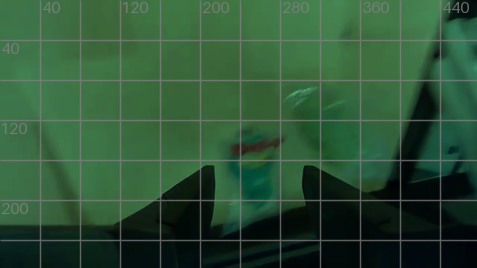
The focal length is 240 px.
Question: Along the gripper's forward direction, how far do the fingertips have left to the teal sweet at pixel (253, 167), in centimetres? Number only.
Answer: 2.9

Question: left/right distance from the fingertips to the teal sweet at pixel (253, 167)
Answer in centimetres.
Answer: 0.2 left

